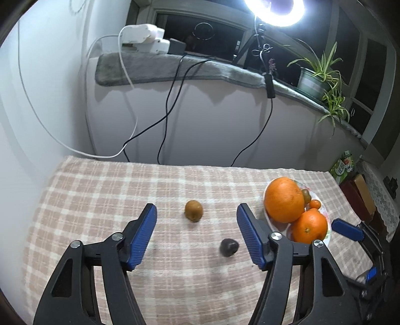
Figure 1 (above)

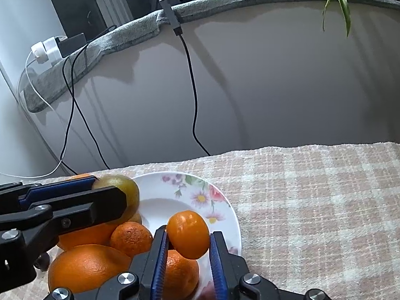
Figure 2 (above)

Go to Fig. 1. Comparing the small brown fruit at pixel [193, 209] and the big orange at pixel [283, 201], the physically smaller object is the small brown fruit.
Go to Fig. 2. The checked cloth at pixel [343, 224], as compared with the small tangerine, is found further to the right in the image.
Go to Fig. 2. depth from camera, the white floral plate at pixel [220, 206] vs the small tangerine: farther
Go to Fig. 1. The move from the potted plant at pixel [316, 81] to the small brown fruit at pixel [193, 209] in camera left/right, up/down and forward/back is 46 cm left, 38 cm down and 18 cm back.
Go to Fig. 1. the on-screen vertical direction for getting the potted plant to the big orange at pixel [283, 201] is down
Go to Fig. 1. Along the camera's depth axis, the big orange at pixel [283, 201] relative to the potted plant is closer.
